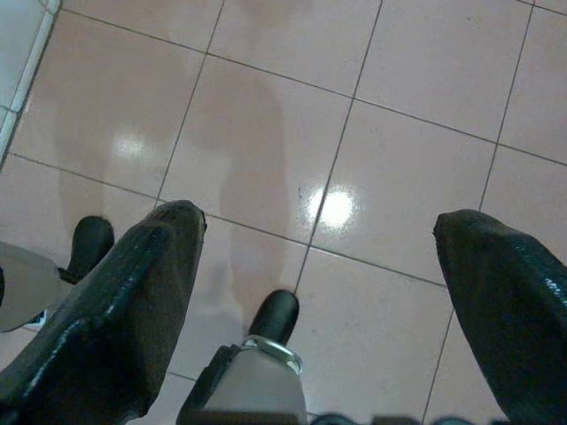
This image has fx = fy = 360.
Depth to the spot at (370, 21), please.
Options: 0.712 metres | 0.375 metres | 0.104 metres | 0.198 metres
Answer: 0.712 metres
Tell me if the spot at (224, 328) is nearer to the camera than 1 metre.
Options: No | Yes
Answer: Yes
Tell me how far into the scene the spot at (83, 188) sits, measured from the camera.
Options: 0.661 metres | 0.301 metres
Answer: 0.661 metres
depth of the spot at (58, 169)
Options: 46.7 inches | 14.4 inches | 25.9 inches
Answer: 25.9 inches
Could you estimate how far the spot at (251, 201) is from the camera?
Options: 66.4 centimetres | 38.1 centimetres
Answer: 66.4 centimetres
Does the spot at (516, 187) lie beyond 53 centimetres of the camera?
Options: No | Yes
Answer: Yes
